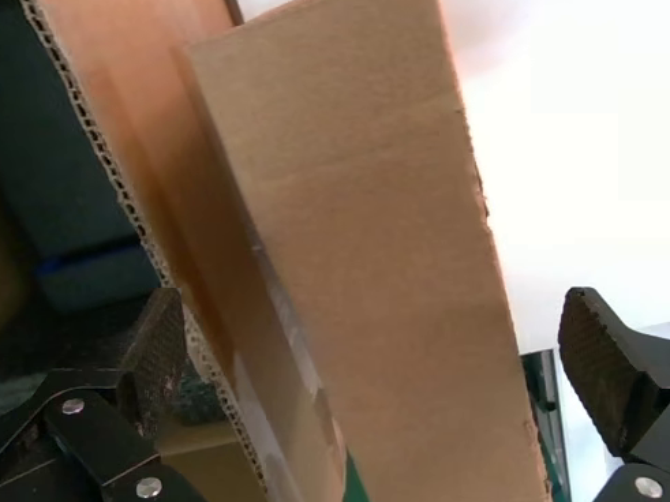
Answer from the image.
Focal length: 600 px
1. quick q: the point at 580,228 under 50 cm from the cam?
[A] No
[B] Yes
[B] Yes
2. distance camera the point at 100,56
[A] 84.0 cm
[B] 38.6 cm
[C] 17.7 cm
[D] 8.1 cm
[C] 17.7 cm
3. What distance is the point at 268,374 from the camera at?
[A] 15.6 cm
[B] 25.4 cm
[B] 25.4 cm
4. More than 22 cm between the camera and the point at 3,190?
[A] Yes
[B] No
[A] Yes
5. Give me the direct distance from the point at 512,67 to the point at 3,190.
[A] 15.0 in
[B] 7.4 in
[A] 15.0 in
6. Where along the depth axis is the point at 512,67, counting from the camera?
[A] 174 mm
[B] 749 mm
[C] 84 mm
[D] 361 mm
[D] 361 mm
